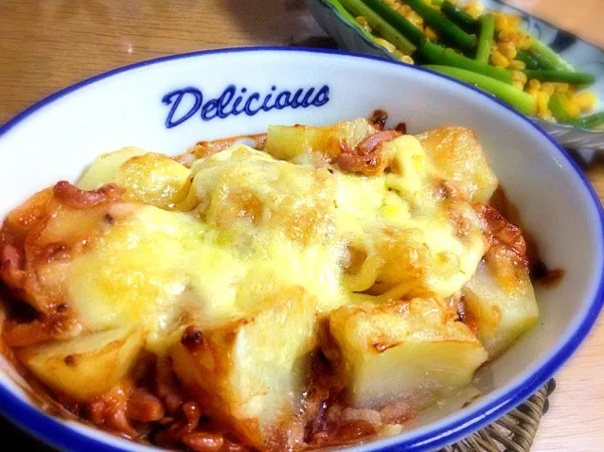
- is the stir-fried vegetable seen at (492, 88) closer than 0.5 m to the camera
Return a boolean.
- true
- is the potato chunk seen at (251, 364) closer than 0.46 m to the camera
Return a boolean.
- true
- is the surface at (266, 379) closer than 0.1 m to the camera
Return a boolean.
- false
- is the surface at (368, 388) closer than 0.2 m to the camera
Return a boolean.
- false
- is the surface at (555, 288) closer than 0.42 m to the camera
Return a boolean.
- true
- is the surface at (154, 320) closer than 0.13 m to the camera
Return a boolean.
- false
